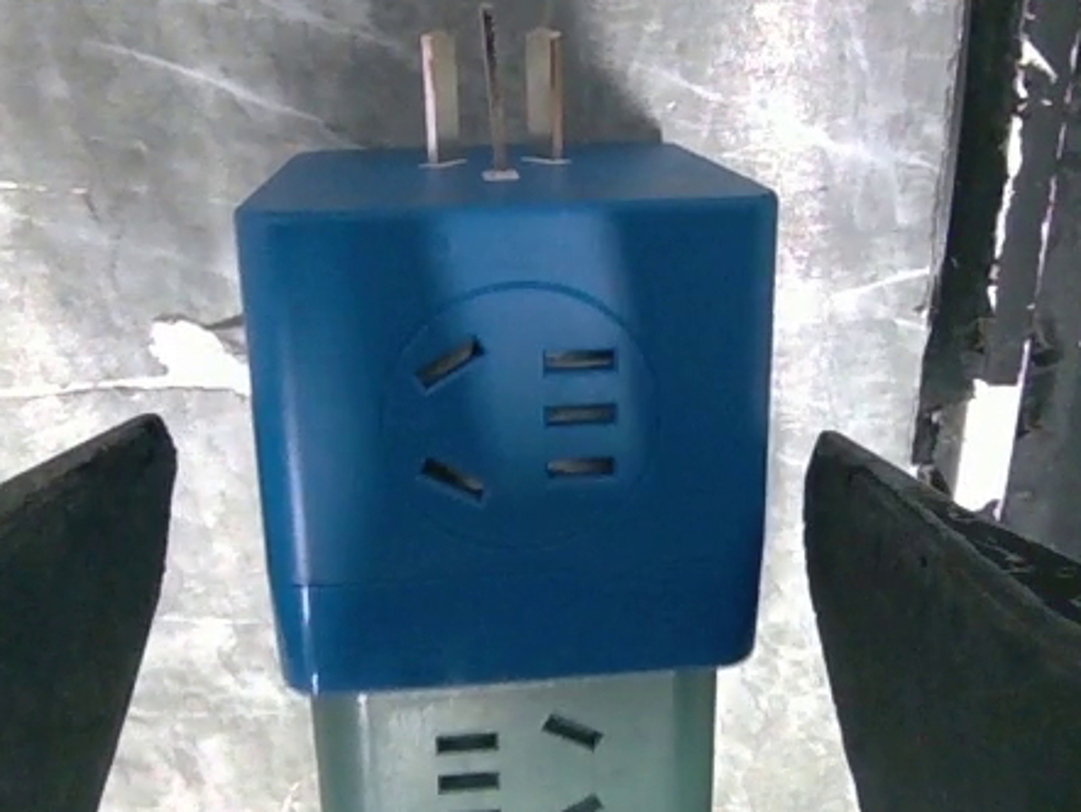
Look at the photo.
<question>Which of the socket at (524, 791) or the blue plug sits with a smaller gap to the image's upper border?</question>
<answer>the blue plug</answer>
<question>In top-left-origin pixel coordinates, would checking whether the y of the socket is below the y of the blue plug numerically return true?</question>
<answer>no</answer>
